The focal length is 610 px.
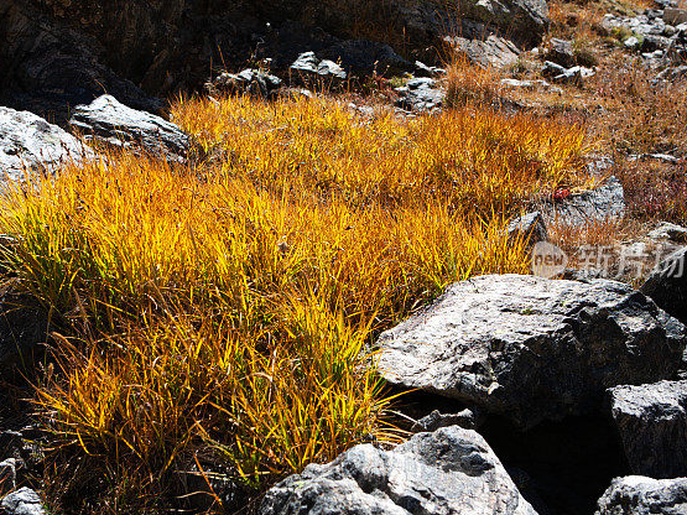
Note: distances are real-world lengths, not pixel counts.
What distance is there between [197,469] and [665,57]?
11.1 m

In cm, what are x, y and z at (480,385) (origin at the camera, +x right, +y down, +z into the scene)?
(66, 62, 299)

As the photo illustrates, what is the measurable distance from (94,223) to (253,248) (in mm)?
966

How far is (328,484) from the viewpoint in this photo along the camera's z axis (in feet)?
6.91

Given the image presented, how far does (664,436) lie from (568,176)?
4160 mm

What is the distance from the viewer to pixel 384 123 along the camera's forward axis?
727cm

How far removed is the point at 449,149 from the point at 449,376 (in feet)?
12.2

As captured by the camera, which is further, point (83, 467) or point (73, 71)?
point (73, 71)

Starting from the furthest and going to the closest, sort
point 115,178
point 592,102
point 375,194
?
point 592,102, point 375,194, point 115,178

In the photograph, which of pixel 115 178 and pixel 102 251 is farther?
pixel 115 178

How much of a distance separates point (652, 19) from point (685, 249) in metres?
11.4

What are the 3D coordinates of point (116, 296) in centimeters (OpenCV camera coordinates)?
(-133, 23, 349)

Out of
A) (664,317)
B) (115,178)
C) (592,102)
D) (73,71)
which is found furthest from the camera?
(592,102)

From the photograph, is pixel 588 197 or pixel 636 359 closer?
pixel 636 359

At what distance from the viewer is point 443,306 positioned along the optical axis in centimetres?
364

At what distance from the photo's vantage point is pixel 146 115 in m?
6.42

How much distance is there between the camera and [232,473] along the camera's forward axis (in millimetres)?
2731

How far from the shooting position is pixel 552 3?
13284mm

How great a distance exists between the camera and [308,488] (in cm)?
211

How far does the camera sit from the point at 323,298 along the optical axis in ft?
11.4

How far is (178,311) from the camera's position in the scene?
3.34 metres

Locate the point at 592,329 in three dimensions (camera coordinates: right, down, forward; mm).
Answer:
(1273, 372, 3198)

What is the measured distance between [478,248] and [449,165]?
6.44 feet
